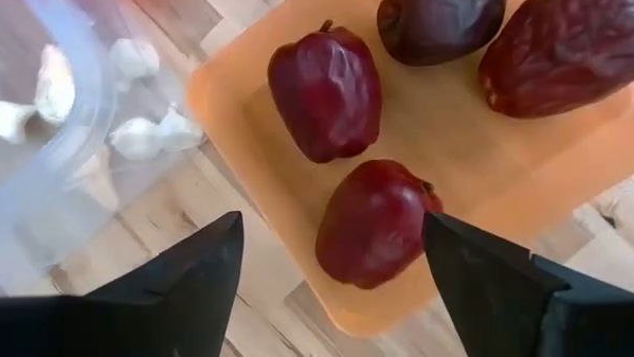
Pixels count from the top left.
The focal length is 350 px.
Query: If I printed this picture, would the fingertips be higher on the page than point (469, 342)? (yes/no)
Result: Yes.
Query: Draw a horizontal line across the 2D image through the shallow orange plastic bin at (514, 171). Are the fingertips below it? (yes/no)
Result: Yes.
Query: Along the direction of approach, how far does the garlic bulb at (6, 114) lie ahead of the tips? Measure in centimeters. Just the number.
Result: 17.4
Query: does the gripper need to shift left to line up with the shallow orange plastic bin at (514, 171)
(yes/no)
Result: No.
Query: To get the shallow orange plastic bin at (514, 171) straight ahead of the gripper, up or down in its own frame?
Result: down
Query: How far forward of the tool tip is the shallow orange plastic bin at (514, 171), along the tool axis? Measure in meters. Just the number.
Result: 0.131
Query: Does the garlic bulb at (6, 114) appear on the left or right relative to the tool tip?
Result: left
